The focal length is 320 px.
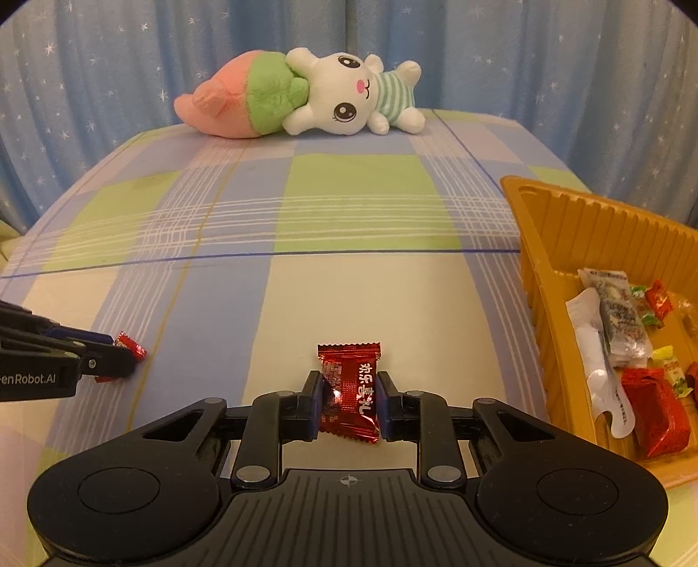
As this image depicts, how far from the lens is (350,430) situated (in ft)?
0.460

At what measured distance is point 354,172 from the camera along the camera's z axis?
1.060 feet

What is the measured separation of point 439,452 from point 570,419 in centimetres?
6.3

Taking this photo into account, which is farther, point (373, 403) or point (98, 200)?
point (98, 200)

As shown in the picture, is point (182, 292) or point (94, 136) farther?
point (94, 136)

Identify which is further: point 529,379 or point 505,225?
point 505,225

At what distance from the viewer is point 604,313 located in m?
0.169

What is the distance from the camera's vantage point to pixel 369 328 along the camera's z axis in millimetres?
196

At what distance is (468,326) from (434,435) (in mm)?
136

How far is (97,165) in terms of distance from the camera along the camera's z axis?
0.438 meters

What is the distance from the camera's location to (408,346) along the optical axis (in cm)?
18.7

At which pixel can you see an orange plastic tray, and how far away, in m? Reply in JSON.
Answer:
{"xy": [537, 262], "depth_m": 0.140}

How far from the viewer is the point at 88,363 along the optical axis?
132mm

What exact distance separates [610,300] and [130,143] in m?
0.767

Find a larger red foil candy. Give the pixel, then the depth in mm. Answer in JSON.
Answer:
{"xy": [351, 393], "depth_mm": 139}

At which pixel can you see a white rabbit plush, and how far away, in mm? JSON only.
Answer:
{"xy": [354, 100], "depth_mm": 354}

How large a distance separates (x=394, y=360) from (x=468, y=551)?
0.145 metres

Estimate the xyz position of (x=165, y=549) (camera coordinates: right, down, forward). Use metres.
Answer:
(-0.028, 0.038, 0.033)

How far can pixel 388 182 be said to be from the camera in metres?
0.308

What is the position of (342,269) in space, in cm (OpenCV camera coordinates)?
(-0.3, -2.3, 22.9)
